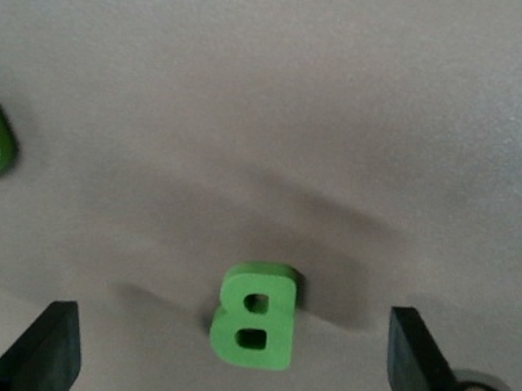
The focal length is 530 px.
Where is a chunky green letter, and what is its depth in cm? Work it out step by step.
Location: (253, 323)
Opposite edges: (248, 366), (258, 262)
Apparent span = √((258 - 248)² + (366 - 262)²) = 104 px
Real span ≈ 3.3 cm
Distance from the camera = focal length × real span / apparent span = 530 × 3.3 / 104 = 16.8 cm
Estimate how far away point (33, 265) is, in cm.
16.8
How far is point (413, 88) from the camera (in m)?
0.149
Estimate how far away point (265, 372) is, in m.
0.169
